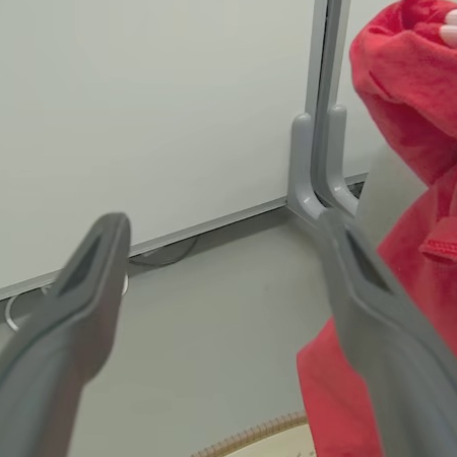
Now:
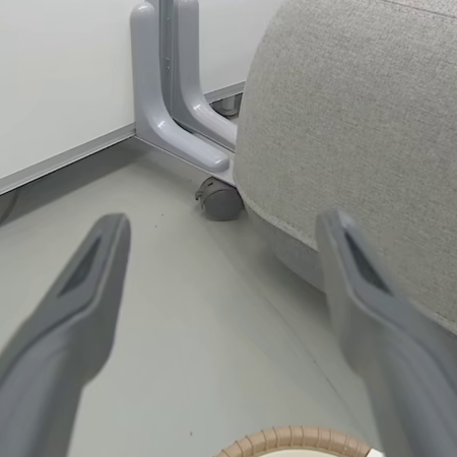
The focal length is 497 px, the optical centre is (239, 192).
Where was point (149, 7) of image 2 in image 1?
[307, 116]
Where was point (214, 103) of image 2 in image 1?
[352, 185]
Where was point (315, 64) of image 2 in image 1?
[400, 186]
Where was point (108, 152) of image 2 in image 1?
[264, 217]
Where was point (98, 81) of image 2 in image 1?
[263, 166]
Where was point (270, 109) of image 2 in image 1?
[371, 209]
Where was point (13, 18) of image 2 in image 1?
[214, 126]
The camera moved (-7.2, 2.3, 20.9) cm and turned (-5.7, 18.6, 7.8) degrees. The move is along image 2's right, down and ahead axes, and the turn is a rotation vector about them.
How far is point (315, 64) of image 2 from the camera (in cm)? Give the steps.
In image 1: (400, 186)
Lens distortion: small
With the camera's turn undone = (400, 186) rotated by (5.7, -18.6, -7.8) degrees = (229, 127)
Shift in x = 229 - 315 = -86 px
Pixels from centre = 229 - 239 = -10 px
Depth = (focal length × move right - pixels from centre × move ahead) / shift = (497 × (-7.2) - (-10) × 20.9) / (-86) = (-3578.4 - (-209)) / (-86) = -3369.4 / (-86) = 39.2 cm
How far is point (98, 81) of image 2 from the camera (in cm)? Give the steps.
In image 1: (263, 166)
Lens distortion: small
With the camera's turn undone = (263, 166) rotated by (5.7, -18.6, -7.8) degrees = (90, 122)
Shift in y = 122 - 81 = 41 px
Pixels from centre = 122 - 192 = -70 px
Depth = (focal length × move down - pixels from centre × move ahead) / shift = (497 × 2.3 - (-70) × 20.9) / 41 = (1143.1 - (-1463)) / 41 = 2606.1 / 41 = 63.6 cm
